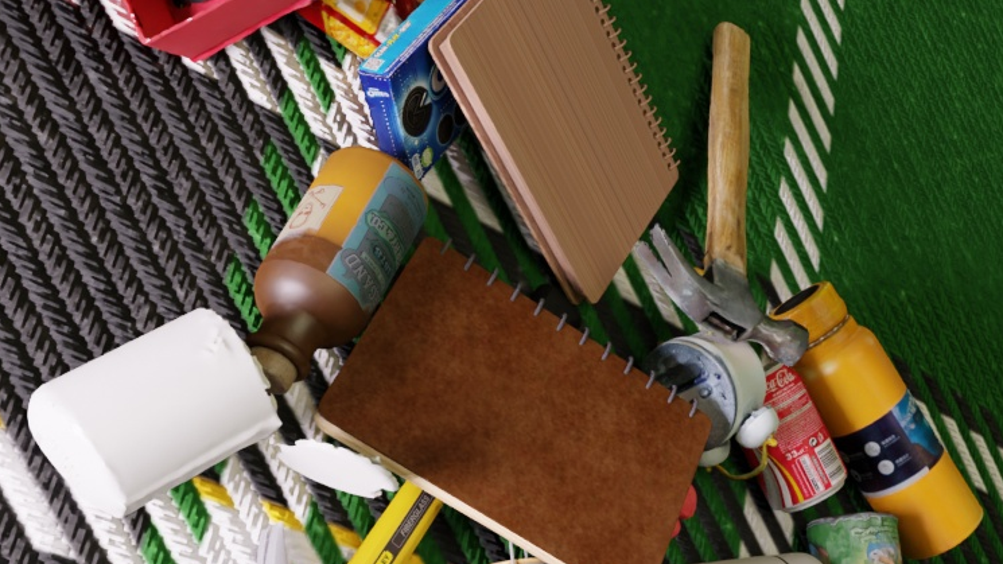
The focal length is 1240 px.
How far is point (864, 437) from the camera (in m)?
0.966
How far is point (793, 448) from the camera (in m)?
0.903
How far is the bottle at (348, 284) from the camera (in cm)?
71.8
